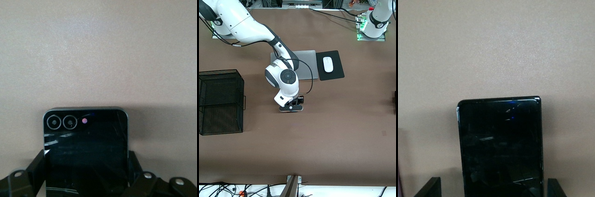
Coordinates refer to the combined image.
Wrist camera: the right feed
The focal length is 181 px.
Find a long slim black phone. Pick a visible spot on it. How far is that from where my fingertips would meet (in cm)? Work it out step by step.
Where the fingertips would meet: at (494, 182), depth: about 16.4 cm
Long slim black phone: at (500, 139), depth: about 15.2 cm
Ahead = object depth - fingertip depth = 15.2 - 16.4 = -1.2 cm
Right of the fingertips: about 0.6 cm
Down from the fingertips: about -4.1 cm
Straight-line distance = sqrt(ahead^2 + right^2 + down^2) = sqrt((-1.2)^2 + 0.6^2 + (-4.1)^2) = 4.3 cm
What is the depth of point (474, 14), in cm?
15.0
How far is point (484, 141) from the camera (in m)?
0.153
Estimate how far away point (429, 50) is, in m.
0.156
